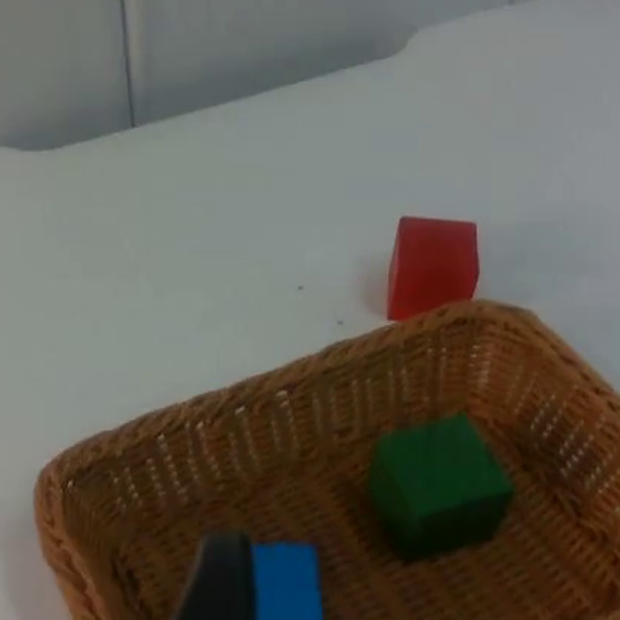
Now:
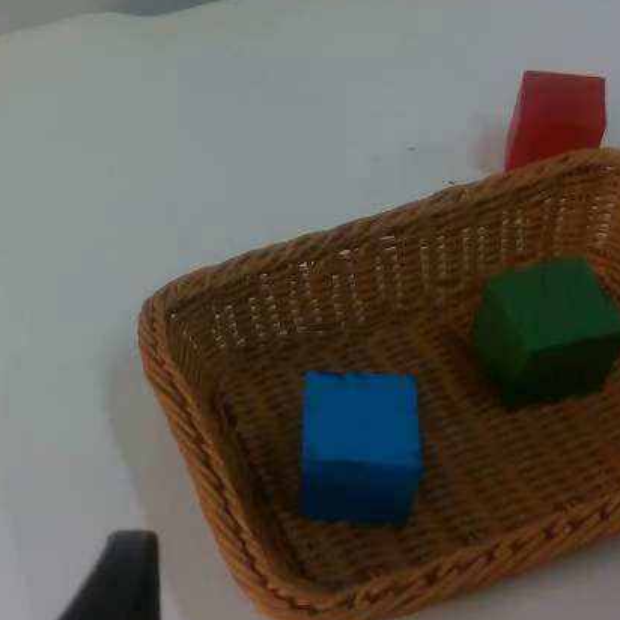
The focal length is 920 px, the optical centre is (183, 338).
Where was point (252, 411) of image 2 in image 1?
[154, 577]
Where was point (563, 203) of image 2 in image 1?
[444, 353]
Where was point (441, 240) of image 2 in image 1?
[332, 393]
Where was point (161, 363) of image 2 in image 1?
[59, 542]
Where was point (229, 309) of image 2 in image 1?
[127, 472]
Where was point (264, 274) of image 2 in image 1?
[161, 436]
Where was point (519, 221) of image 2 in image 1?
[404, 372]
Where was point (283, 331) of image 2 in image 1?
[183, 489]
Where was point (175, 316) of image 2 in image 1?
[72, 485]
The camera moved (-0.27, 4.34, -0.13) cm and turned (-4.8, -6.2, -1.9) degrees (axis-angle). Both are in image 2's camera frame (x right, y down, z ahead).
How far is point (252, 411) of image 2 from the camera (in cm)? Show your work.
In image 1: (154, 577)
Lens distortion: small
Corrected for the turn = (154, 577) rotated by (4.8, 6.2, 1.9) degrees = (247, 497)
Disparity in y = 497 - 411 = 86 px
Pixels from centre = 497 - 338 = 159 px
Depth = (focal length * move down - pixels from centre * move ahead) / disparity = (920 * 4.34 - 159 * (-0.13)) / 86 = (3992.8 - (-20.67)) / 86 = 4013.47 / 86 = 46.7 cm
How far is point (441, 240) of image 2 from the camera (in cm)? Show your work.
In image 1: (332, 393)
Lens distortion: small
Corrected for the turn = (332, 393) rotated by (4.8, 6.2, 1.9) degrees = (435, 323)
Disparity in y = 323 - 240 = 83 px
Pixels from centre = 323 - 338 = -15 px
Depth = (focal length * move down - pixels from centre * move ahead) / disparity = (920 * 4.34 - (-15) * (-0.13)) / 83 = (3992.8 - 1.95) / 83 = 3990.85 / 83 = 48.1 cm
